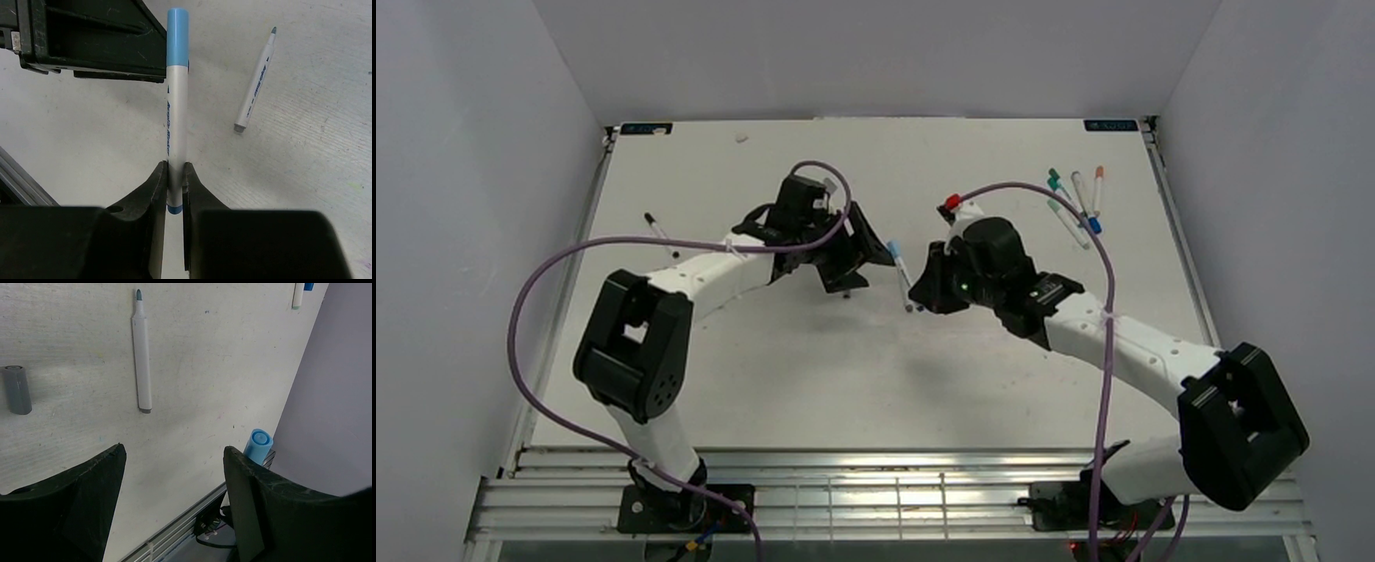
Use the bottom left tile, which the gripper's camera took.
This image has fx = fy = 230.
Should the hand be moved left or right to match up with the blue cap at (257, 445)? Answer in JSON.
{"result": "right"}
Say whether the arm needs to shift left or right to align with the uncapped white pen at (141, 353). Answer in JSON.
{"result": "left"}
Horizontal alignment with the loose grey cap at (17, 389) requires moving which way, left or right? Answer in JSON.
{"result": "left"}
